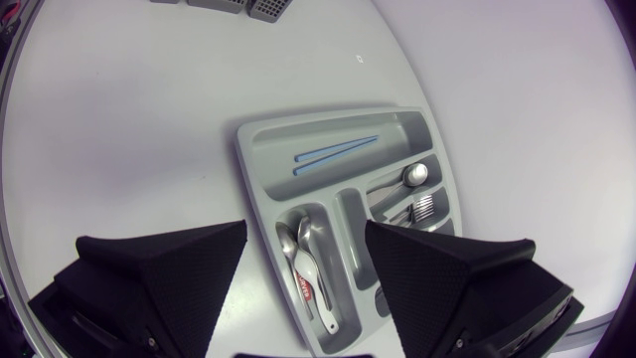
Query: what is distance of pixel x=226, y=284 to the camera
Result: approximately 8.4 centimetres
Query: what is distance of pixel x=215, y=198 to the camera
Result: approximately 20.8 centimetres
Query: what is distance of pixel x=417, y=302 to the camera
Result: approximately 6.0 centimetres
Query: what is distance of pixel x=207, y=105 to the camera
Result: approximately 22.3 centimetres
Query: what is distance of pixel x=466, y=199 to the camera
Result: approximately 55.1 centimetres
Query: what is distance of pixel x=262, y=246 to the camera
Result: approximately 22.4 centimetres
